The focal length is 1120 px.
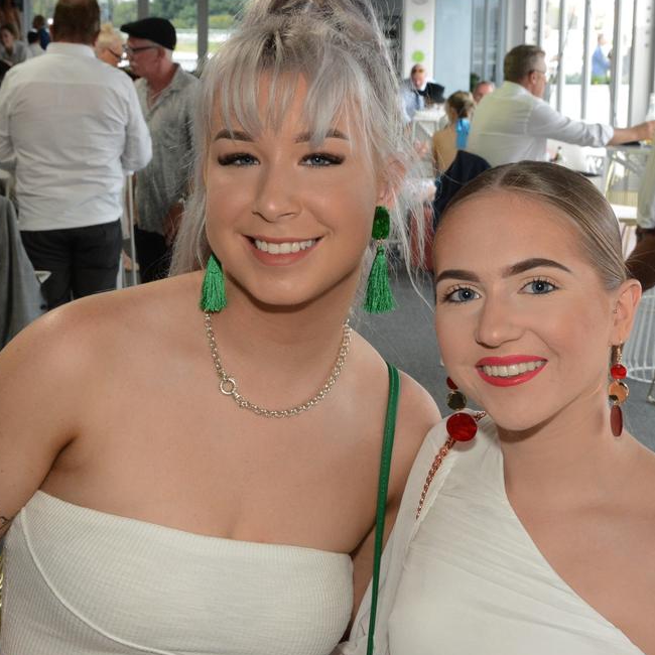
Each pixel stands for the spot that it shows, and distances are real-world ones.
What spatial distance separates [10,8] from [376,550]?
56.2 ft

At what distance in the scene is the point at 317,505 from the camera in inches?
57.6

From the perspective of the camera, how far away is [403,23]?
13.4 metres

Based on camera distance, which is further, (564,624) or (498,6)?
(498,6)

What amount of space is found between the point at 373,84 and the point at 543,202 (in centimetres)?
29

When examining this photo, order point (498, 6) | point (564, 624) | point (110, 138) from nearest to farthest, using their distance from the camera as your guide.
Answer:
point (564, 624), point (110, 138), point (498, 6)

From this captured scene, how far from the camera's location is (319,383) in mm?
1515

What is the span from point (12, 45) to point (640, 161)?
310 inches

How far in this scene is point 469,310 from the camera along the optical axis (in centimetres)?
124

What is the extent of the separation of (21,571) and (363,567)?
1.48 ft

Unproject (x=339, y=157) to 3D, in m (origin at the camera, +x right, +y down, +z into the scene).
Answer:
(0.01, -0.21, 1.34)

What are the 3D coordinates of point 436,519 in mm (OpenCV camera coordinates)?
(131, 231, 1341)

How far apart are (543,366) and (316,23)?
19.9 inches

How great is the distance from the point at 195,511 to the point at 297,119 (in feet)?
1.64

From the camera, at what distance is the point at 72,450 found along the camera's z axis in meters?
1.38

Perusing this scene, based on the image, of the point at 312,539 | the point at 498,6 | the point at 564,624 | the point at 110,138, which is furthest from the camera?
the point at 498,6

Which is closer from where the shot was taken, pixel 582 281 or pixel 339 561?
pixel 582 281

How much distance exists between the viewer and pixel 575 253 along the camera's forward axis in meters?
1.23

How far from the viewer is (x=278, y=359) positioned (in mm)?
1473

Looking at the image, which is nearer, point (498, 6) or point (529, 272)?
point (529, 272)

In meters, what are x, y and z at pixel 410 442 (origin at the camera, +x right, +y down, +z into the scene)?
(0.11, 0.16, 1.52)

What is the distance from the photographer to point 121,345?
4.63 ft

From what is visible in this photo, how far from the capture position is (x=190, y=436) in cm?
143
